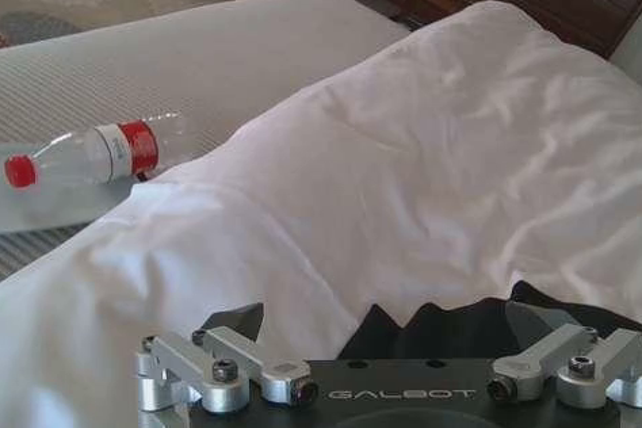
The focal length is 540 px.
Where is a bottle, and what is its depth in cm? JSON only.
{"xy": [103, 153], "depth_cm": 57.9}
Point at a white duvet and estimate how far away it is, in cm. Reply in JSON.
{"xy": [482, 157], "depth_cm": 67.2}
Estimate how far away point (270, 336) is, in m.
0.319
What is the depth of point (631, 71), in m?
3.225
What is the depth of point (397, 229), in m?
0.475
